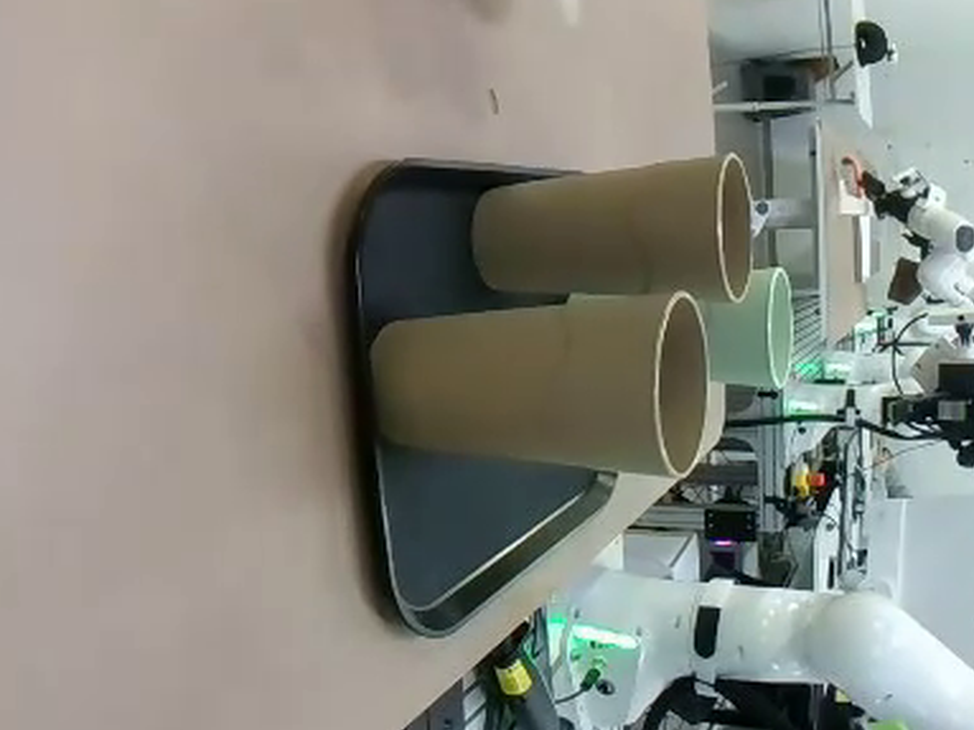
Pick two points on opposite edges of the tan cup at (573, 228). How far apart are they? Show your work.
True size ~ 16.4 cm
Opposite edges: (474, 228), (748, 228)
Size in pixels = 748 - 474 = 274 px
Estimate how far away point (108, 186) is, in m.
0.288
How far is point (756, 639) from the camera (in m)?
0.930
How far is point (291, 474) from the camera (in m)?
0.397
